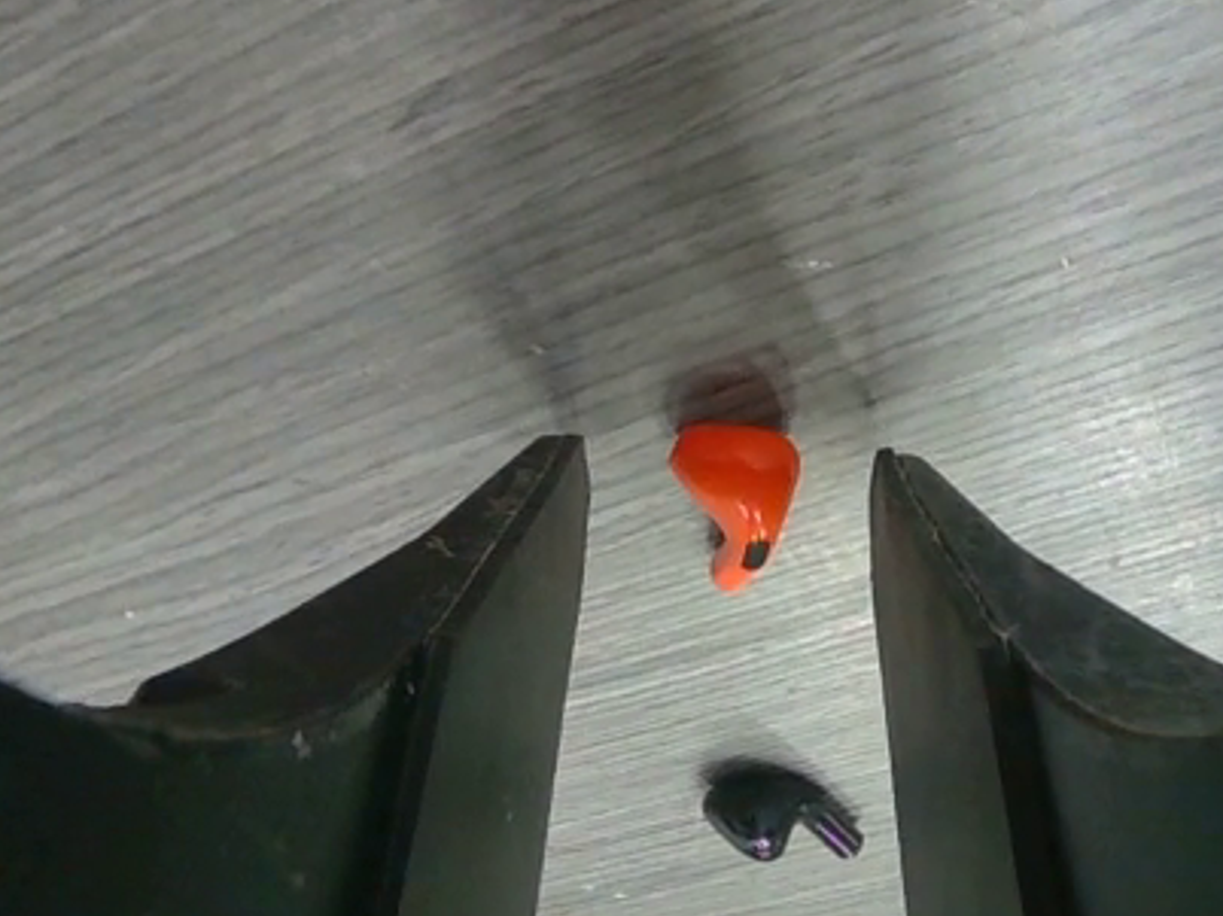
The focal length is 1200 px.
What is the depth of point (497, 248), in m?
0.136
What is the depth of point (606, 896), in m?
0.236
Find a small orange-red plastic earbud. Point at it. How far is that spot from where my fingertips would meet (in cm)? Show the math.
Where the fingertips would meet: pixel (722, 463), depth ≈ 14.9 cm
Small orange-red plastic earbud: pixel (734, 467), depth ≈ 14.7 cm
Forward = object depth - fingertip depth = 14.7 - 14.9 = -0.2 cm
Right of the fingertips ≈ 0.1 cm
Down from the fingertips ≈ 0.0 cm
Distance = √(forward² + right² + down²) = √((-0.2)² + 0.1² + 0.0²) = 0.2 cm
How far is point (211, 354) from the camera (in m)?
0.146
